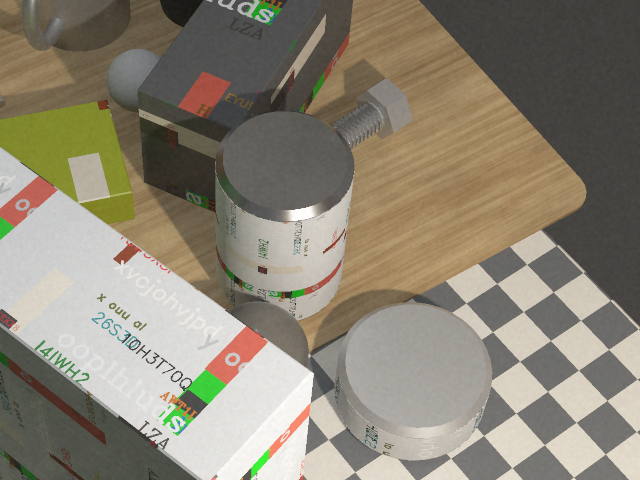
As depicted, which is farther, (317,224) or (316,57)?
(316,57)

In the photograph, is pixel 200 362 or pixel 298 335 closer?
pixel 200 362

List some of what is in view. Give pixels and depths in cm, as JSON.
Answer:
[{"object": "can", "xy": [412, 380], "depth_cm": 78.0}]

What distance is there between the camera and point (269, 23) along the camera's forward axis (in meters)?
0.84

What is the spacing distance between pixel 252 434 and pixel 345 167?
0.31 meters

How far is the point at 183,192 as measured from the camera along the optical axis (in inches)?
34.34

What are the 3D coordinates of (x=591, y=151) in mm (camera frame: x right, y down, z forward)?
(382, -125, 2031)

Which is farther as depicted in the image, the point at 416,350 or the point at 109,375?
the point at 416,350

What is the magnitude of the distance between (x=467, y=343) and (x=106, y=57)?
0.32 metres

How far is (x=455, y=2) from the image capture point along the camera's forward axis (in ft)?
7.15

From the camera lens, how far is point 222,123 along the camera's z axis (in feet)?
2.63

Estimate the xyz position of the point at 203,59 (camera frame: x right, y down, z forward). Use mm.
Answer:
(-67, -103, 827)

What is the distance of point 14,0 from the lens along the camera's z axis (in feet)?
3.16

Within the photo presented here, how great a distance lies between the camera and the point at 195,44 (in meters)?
0.83

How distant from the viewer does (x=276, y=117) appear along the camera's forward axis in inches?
30.62

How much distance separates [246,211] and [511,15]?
149.7 centimetres

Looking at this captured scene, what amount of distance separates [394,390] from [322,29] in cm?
23.8

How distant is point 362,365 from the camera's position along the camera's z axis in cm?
78.3
